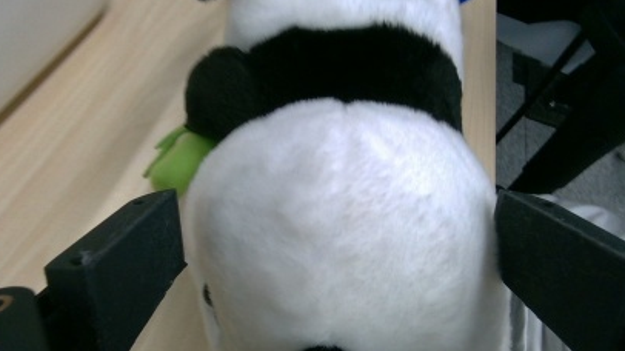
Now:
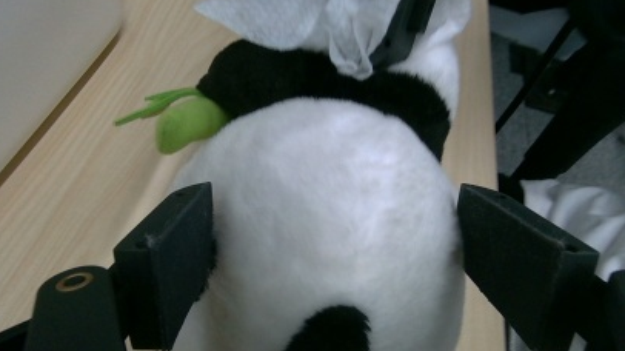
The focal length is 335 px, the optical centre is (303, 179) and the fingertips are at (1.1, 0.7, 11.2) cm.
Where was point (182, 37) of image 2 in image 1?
[170, 22]
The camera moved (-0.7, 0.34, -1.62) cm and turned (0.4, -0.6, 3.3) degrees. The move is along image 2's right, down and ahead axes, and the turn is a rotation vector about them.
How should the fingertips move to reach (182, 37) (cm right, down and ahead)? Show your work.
Match in image 1: (170, 22)
Lens distortion: small
With the camera's turn undone = (170, 22) rotated by (-0.4, 0.6, -3.3) degrees = (166, 33)
Disparity in x = 166 - 182 = -16 px
Pixels from centre = 166 - 303 = -137 px
Depth = (focal length × move right - pixels from centre × move ahead) / disparity = (335 × (-0.7) - (-137) × (-1.62)) / (-16) = (-234.5 - 221.94) / (-16) = -456.44 / (-16) = 28.5 cm
Right of the camera ≈ -10.4 cm
Down from the camera ≈ -12.2 cm
Offset = (right, down, depth) - fingertips = (-10.4, -12.2, 28.5) - (1.1, 0.7, 11.2) = (-11.5, -12.9, 17.3) cm
Between the fingers? no
